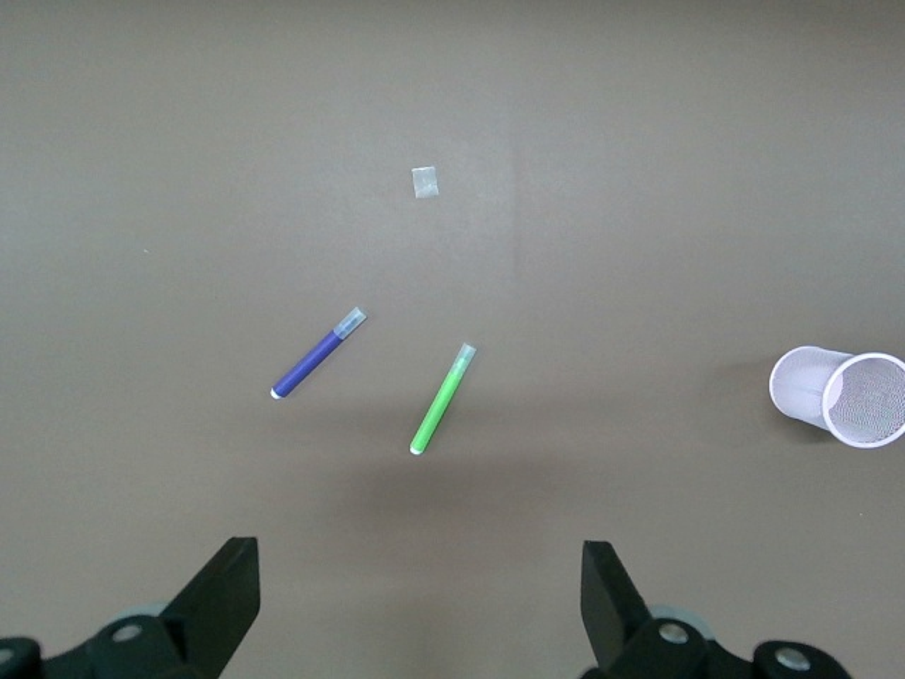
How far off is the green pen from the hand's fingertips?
It's 41.8 centimetres.

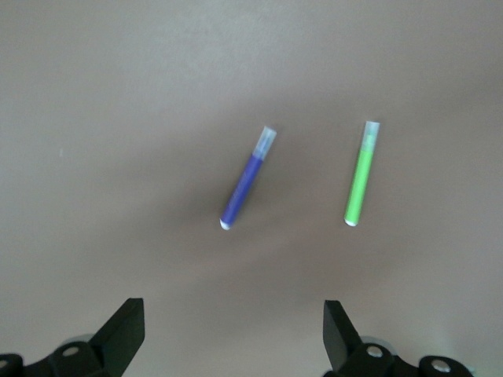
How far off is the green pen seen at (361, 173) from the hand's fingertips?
It's 25.7 centimetres.

